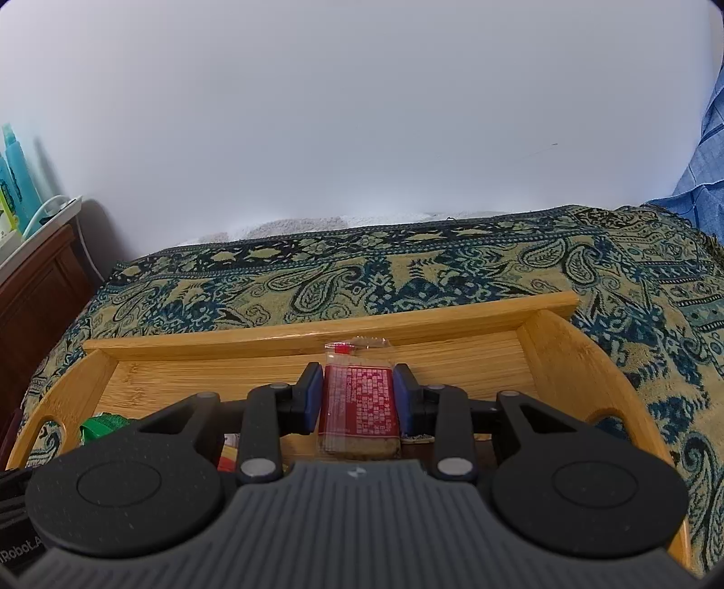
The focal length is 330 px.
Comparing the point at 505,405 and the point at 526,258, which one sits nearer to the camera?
the point at 505,405

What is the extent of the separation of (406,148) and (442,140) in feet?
0.143

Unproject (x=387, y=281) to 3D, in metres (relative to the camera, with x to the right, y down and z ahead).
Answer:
(0.023, -0.005, 0.271)

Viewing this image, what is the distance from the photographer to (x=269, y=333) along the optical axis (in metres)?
0.202

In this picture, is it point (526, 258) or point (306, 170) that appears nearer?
point (526, 258)

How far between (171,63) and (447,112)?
1.118 ft

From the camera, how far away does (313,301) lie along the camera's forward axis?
0.870ft

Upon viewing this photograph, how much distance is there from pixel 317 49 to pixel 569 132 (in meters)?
0.312

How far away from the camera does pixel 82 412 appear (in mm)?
178

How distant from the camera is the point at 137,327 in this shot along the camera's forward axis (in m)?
0.276

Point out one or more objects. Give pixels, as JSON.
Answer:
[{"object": "red-labelled clear snack bar packet", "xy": [357, 403]}]

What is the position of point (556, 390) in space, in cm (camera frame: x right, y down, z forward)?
(10.1, 5.2, 14.4)

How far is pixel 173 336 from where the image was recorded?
215 millimetres

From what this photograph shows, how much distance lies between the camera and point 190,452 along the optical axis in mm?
57

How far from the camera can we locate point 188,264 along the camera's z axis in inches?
14.24

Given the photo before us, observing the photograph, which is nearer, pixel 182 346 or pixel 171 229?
pixel 182 346

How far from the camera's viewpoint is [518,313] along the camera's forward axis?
182 mm

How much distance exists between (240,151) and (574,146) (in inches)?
16.55
